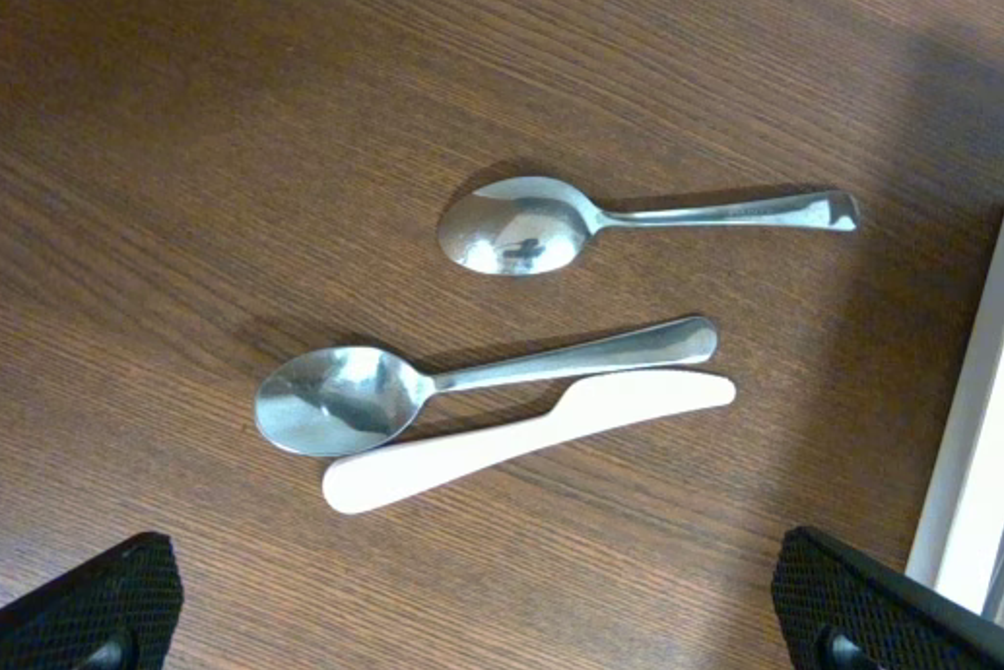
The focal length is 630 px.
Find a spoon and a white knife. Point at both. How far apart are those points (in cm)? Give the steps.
Spoon: pixel (515, 230), depth ~ 26.5 cm
White knife: pixel (387, 474), depth ~ 24.8 cm
Gap in the image plane ~ 11.2 cm
Depth gap = 26.5 - 24.8 = 1.7 cm
Straight-line distance = sqrt(gap in the image plane**2 + depth gap**2) = sqrt(11.2**2 + 1.7**2) = 11.3 cm
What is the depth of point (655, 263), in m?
0.275
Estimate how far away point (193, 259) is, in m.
0.255
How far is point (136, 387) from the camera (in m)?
0.247
